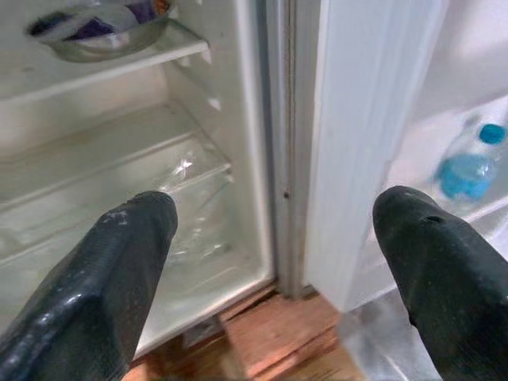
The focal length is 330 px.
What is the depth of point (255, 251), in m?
0.541
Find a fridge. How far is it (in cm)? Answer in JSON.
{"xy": [272, 113], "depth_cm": 36.1}
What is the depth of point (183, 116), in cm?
60.1
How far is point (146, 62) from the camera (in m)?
0.357
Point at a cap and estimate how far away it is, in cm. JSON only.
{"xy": [493, 134], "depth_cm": 42.7}
